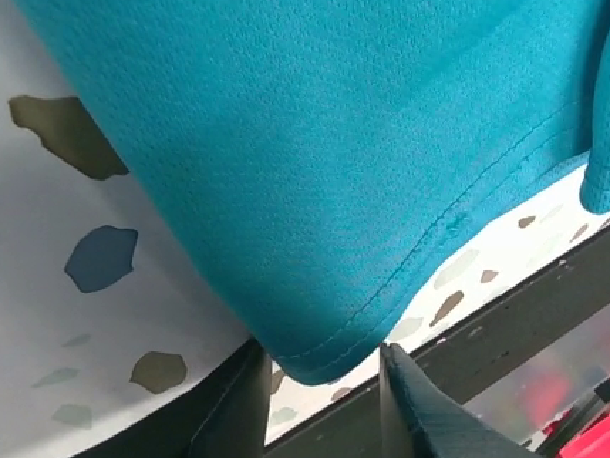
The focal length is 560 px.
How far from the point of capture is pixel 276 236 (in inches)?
3.90

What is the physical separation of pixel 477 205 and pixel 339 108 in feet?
0.180

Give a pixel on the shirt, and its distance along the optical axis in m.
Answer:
[359,96], 0.090 m

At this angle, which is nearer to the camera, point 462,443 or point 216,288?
point 462,443

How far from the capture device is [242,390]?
10.6cm

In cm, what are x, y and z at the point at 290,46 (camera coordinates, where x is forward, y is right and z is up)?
(7.8, -0.2, 2.5)

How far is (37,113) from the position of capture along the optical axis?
0.075m

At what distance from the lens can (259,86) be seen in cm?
7.9

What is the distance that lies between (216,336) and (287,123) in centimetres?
6.8

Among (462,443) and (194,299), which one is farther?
(194,299)

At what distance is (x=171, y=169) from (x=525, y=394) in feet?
1.313

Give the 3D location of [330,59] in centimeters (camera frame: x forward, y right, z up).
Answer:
(8.3, 0.4, 2.5)

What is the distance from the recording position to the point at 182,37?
0.229 feet

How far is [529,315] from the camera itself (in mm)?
264

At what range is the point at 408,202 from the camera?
11.4 centimetres

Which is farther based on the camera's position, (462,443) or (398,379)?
(398,379)

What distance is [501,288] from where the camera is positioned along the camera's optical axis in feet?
0.736
